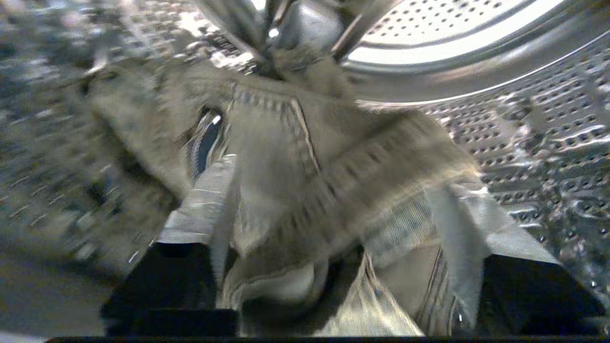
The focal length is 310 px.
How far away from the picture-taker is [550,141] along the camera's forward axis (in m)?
0.316

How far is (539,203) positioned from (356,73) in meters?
0.291

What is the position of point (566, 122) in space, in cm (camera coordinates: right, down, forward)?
(27.1, -5.2, 31.9)

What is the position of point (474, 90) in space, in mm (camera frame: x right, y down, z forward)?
(228, -110, 417)

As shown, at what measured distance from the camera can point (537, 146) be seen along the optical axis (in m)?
0.322

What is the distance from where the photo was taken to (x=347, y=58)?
46.3cm

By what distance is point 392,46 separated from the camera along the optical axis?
1.463ft

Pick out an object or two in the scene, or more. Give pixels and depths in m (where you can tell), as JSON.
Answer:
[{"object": "clothes", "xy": [295, 157]}, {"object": "perforated steel drum", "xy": [524, 118], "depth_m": 0.351}]

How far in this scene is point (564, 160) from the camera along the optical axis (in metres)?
0.295

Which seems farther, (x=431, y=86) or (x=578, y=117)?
(x=431, y=86)

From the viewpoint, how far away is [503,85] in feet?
1.310

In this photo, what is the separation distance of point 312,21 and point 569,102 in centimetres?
31.7

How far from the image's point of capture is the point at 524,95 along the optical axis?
371mm

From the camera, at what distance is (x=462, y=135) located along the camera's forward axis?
38.1 cm

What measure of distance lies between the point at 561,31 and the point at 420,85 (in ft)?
0.551

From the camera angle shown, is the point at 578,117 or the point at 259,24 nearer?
the point at 578,117

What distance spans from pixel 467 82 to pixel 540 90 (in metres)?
0.084
